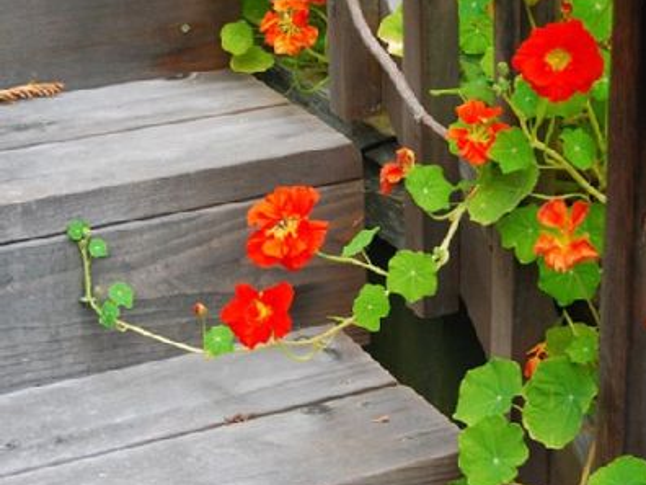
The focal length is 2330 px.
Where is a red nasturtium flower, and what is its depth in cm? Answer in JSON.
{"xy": [560, 61], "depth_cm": 166.7}
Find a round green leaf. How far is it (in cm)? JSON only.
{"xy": [557, 402], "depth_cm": 171.7}
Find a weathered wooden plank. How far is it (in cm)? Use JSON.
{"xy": [637, 350], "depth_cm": 162.9}
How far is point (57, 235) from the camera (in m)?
1.934
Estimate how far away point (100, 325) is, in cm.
196.6
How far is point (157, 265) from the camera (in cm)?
198.0
